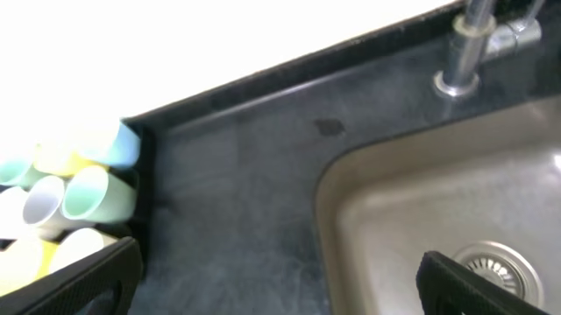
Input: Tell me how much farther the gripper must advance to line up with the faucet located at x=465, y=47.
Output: That'd be 26.8 centimeters.
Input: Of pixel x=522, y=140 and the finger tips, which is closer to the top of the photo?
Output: Pixel x=522, y=140 is closer to the top edge than the finger tips.
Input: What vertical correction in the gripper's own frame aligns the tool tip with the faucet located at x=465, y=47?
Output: Shift 3.4 centimeters up.
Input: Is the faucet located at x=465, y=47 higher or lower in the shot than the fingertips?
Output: The faucet located at x=465, y=47 is higher in the shot.
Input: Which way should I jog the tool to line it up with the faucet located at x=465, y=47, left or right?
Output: Hmm, right.
